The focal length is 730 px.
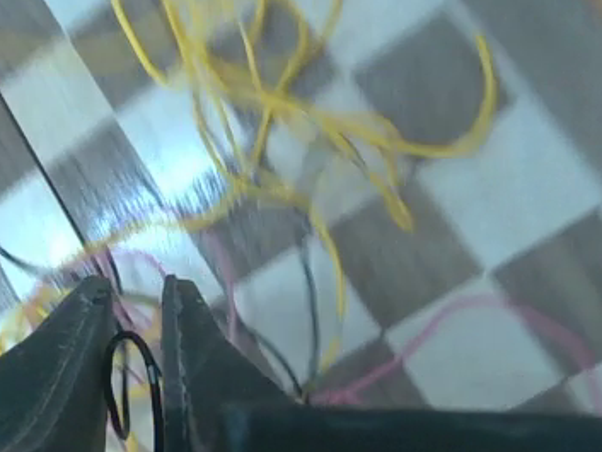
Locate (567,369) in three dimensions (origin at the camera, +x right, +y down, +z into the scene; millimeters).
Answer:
(62, 34, 190)

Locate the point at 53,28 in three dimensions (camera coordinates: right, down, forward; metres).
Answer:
(-0.076, -0.061, 0.214)

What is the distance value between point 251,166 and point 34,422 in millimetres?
136

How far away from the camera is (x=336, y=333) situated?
0.199 meters

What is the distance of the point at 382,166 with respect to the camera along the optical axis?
7.79 inches

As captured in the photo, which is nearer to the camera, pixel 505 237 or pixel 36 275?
pixel 505 237

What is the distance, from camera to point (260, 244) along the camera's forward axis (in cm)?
20.2

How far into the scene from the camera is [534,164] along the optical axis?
193 millimetres

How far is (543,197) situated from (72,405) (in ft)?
0.449

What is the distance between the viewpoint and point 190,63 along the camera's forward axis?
207 millimetres

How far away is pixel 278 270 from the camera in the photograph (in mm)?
201

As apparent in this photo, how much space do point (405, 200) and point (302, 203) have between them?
0.026 meters

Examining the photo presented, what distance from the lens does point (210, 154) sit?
0.673 ft

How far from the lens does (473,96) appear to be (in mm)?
195

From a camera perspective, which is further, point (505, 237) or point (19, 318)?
point (19, 318)

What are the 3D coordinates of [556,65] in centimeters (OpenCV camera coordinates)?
(6.1, -3.9, 19.3)

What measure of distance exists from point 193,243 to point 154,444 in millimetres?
59

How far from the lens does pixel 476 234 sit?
19.4 cm

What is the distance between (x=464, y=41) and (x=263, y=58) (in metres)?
0.052

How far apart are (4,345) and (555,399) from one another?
0.153 m
